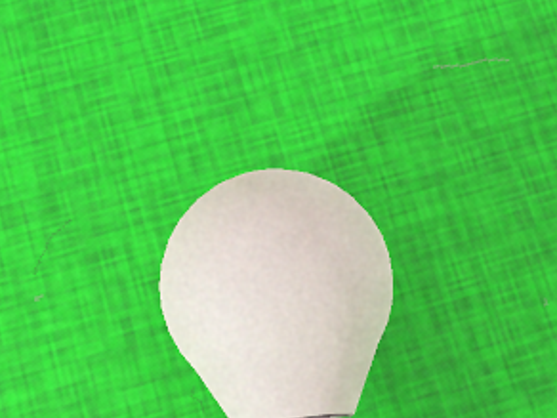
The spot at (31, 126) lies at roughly 26.5 centimetres from the camera.
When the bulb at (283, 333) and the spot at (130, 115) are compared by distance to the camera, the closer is the bulb at (283, 333).
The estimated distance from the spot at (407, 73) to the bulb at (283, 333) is 9.8 centimetres.
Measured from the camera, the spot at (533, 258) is 24.7 centimetres away.
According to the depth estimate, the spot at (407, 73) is 26.4 centimetres from the camera.
